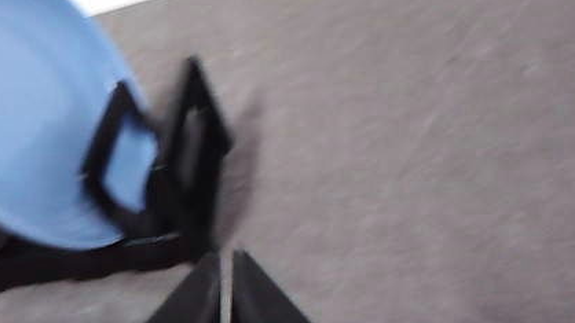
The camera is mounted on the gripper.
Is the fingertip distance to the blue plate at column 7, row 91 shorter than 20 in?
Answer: Yep
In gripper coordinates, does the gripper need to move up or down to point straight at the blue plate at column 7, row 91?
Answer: Down
